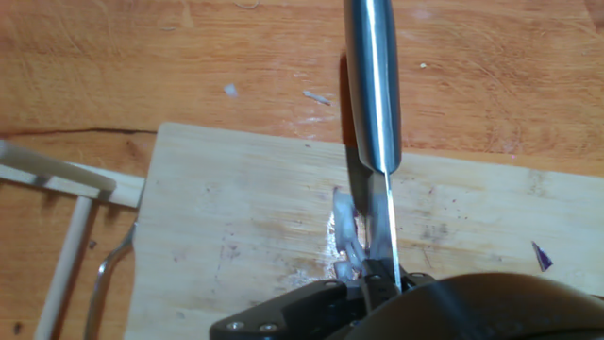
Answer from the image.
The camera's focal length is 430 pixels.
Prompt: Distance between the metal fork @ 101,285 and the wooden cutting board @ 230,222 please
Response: 9.6 centimetres.

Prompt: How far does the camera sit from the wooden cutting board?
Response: 26.2 centimetres.

